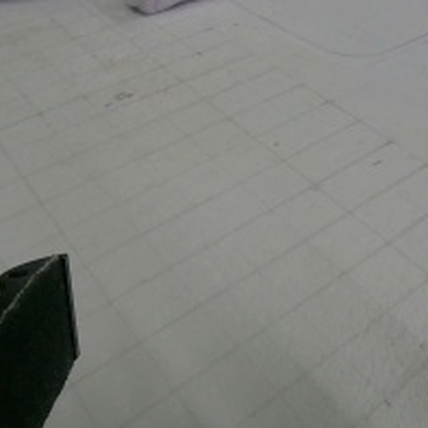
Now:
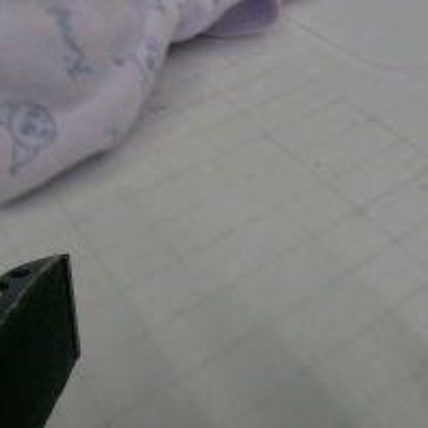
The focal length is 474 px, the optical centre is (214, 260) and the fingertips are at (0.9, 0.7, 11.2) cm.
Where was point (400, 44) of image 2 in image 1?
[357, 34]
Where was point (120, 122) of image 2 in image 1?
[85, 107]
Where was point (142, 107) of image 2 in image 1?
[107, 94]
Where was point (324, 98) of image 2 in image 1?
[284, 84]
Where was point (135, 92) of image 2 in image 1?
[98, 80]
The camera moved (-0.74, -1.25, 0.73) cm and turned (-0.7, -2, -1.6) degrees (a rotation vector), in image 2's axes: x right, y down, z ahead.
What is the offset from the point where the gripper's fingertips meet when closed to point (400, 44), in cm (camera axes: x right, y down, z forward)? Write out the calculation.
In image 1: (357, 34)
Lens distortion: small, but the shift is too small to rely on once the turn is undone
Depth: about 25.6 cm
Right of the camera: about 10.2 cm
Down from the camera: about -11.8 cm
From the fingertips = (right, down, depth) - fingertips = (10.2, -11.8, 25.6) - (0.9, 0.7, 11.2) = (9.3, -12.5, 14.4) cm
Between the fingers? no
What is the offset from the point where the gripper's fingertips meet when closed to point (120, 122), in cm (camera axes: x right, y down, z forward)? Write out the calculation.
In image 1: (85, 107)
Lens distortion: small
With the camera's turn undone = (85, 107) rotated by (0.7, 2, 1.6) degrees = (106, 99)
Shift in y = 99 - 122 = -23 px
Pixels from centre = 99 - 260 = -161 px
Depth = (focal length * move down - pixels from centre * move ahead) / shift = (474 * (-1.25) - (-161) * 0.73) / (-23) = (-592.5 - (-117.53)) / (-23) = -474.97 / (-23) = 20.7 cm
Right of the camera = (x - centre x) * depth / focal length = (120 - 214) * 20.7 / 474 = -4.1 cm
Down from the camera = (y - centre y) * depth / focal length = (122 - 260) * 20.7 / 474 = -6.0 cm
From the fingertips = (right, down, depth) - fingertips = (-4.1, -6.0, 20.7) - (0.9, 0.7, 11.2) = (-5.0, -6.7, 9.5) cm
Between the fingers? no
